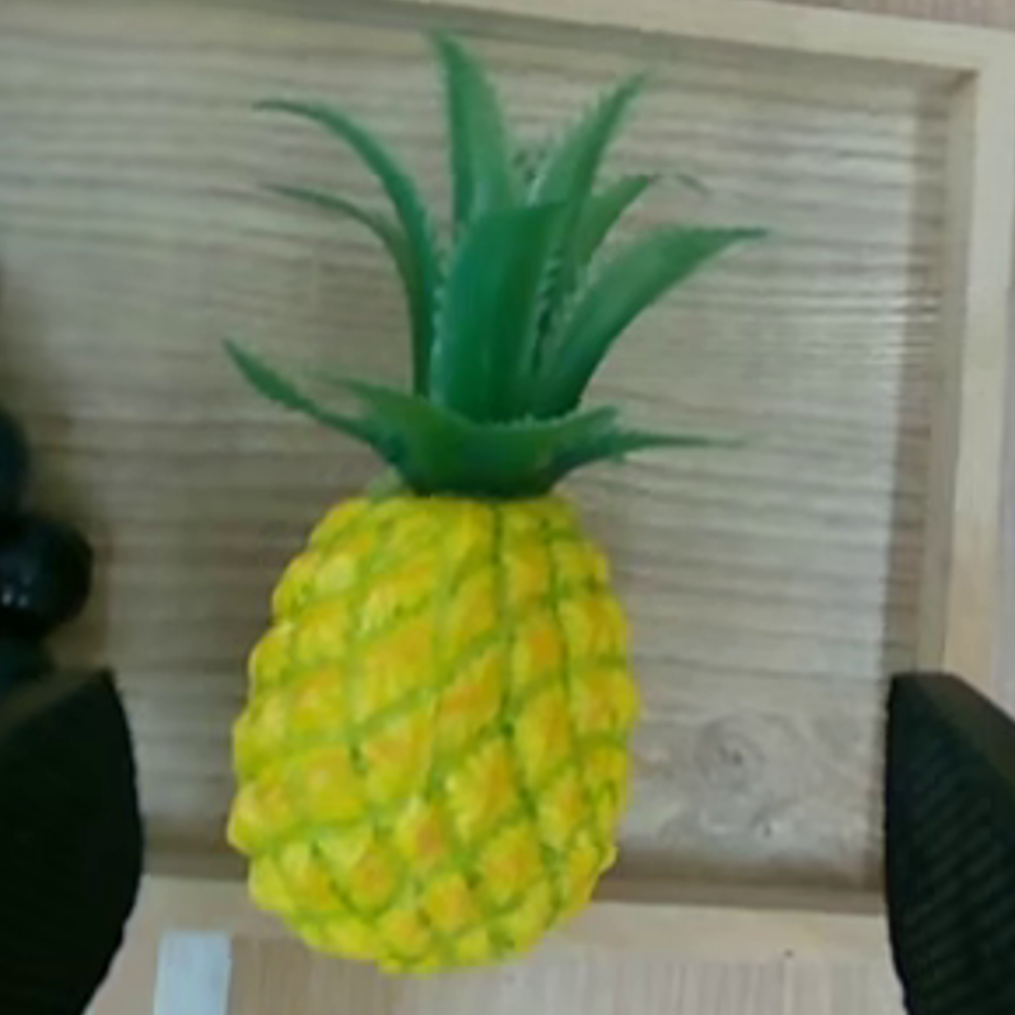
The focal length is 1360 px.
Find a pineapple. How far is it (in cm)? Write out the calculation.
Pixel: (432, 736)
Opposite edges: (332, 950), (514, 141)
Apparent size = sqrt((514 - 332)^2 + (950 - 141)^2) = 829 px
True size ≈ 11.3 cm
Distance = focal length * true size / apparent size = 1360 * 11.3 / 829 = 18.5 cm
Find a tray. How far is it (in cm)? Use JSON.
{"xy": [68, 134], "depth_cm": 23.3}
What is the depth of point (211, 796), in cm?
22.7
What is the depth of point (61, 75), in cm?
23.4
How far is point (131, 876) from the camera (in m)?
0.116
